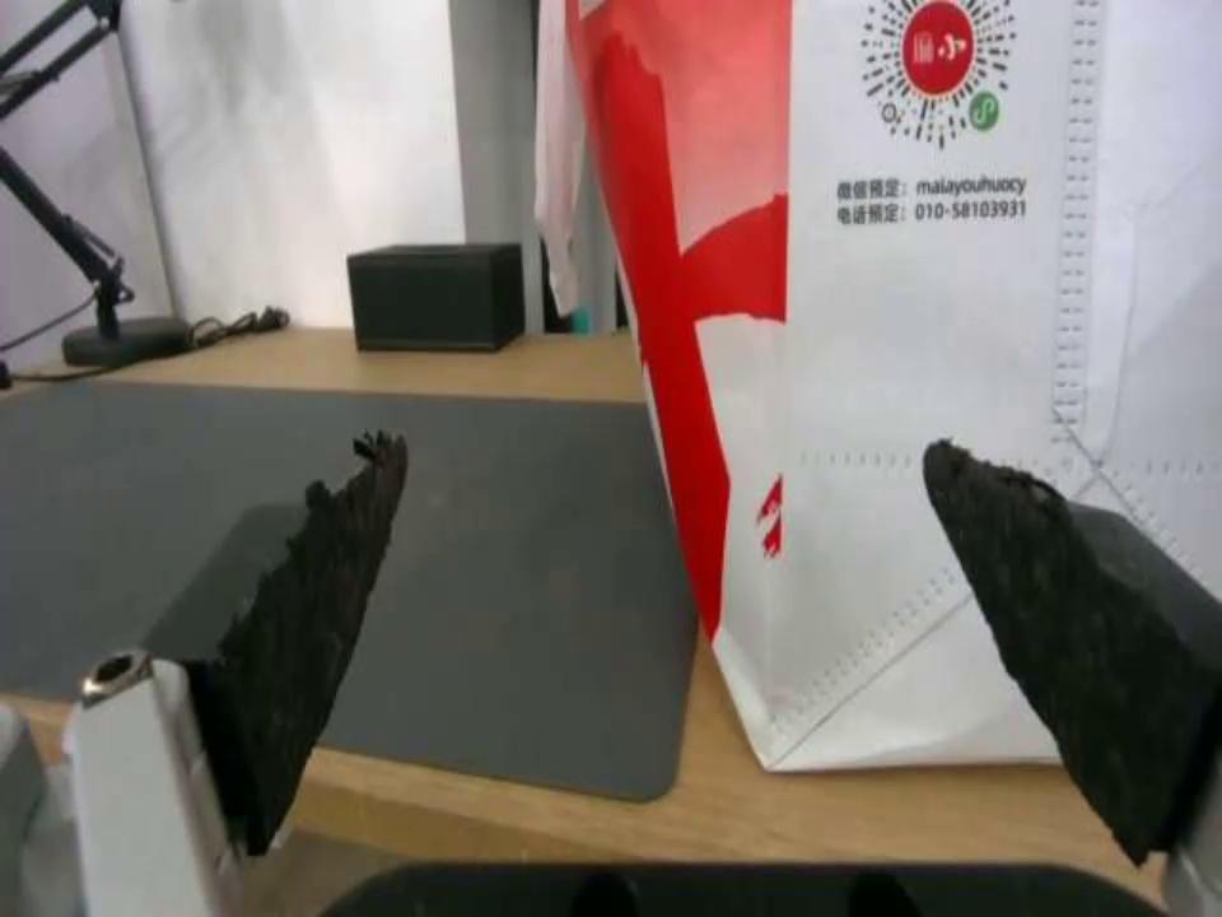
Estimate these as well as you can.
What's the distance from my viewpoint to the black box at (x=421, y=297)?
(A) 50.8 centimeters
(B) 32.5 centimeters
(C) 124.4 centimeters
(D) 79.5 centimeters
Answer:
(D) 79.5 centimeters
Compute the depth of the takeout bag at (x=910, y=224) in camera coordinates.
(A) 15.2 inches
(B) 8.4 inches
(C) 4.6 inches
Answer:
(B) 8.4 inches
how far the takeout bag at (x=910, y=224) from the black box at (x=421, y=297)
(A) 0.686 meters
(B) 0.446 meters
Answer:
(A) 0.686 meters
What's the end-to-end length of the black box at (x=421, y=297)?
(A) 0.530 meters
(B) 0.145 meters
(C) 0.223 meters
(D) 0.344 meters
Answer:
(C) 0.223 meters
